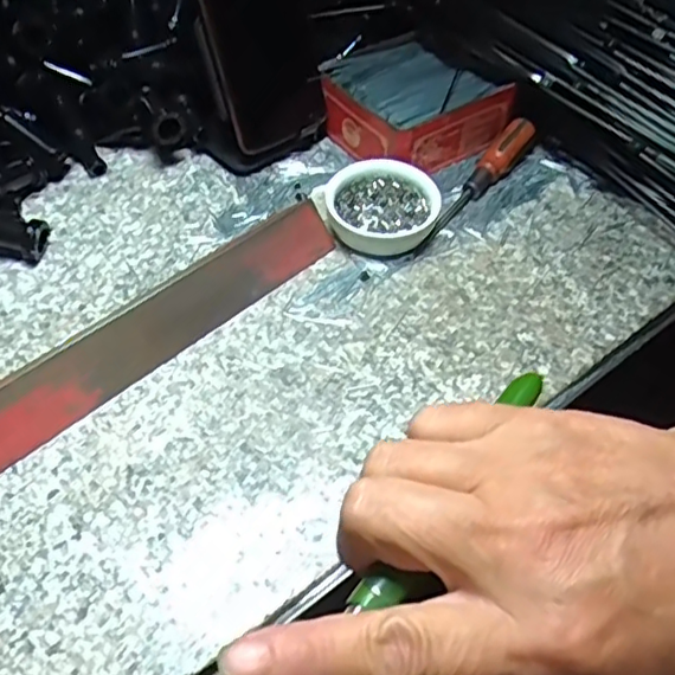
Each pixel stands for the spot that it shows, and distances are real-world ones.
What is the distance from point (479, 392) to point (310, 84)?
0.256 m

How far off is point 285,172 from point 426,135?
103 mm

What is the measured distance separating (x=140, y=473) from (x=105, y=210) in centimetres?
20.7

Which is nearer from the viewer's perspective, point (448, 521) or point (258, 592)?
point (448, 521)

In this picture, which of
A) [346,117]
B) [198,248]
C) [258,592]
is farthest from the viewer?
[346,117]

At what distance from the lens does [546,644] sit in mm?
166

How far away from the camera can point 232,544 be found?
329mm

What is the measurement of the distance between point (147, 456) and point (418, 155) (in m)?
0.281

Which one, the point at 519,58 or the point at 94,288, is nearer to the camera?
the point at 94,288

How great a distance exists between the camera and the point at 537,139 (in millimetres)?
546

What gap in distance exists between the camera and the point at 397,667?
170 millimetres

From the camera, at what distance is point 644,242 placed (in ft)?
1.564

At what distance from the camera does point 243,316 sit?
1.376 feet

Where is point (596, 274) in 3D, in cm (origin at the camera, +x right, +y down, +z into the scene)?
(16.7, -4.1, 45.6)

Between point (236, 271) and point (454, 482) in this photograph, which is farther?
point (236, 271)

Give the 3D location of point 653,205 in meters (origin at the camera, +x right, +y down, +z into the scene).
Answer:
(0.216, -0.090, 0.483)

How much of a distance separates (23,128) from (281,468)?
0.303 meters

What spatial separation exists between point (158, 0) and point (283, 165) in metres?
0.164

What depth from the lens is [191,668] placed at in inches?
11.58

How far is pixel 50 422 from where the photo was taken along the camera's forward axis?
361 mm

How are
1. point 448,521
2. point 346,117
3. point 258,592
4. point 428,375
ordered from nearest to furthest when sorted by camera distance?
point 448,521 → point 258,592 → point 428,375 → point 346,117

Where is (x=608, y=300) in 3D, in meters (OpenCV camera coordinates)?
(0.169, -0.023, 0.441)

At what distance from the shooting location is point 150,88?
0.497 meters
